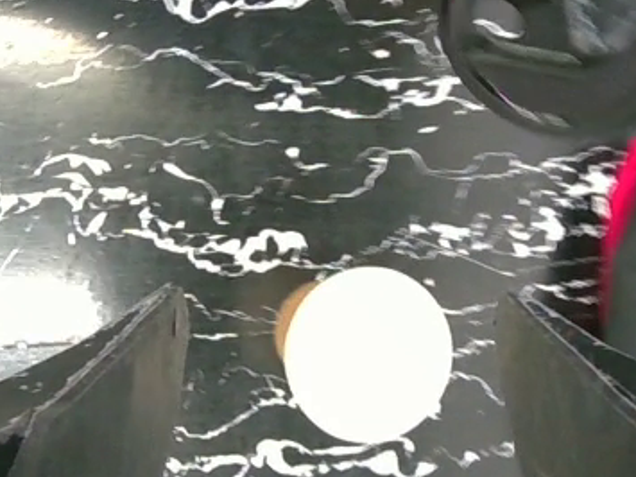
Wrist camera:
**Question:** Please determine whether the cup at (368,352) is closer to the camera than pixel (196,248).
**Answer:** Yes.

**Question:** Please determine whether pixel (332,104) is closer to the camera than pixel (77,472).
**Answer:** No.

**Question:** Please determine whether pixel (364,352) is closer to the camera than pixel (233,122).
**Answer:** Yes.

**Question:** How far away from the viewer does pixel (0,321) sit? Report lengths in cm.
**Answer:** 40.2 cm.

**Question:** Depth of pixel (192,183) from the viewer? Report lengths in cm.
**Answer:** 43.0 cm.

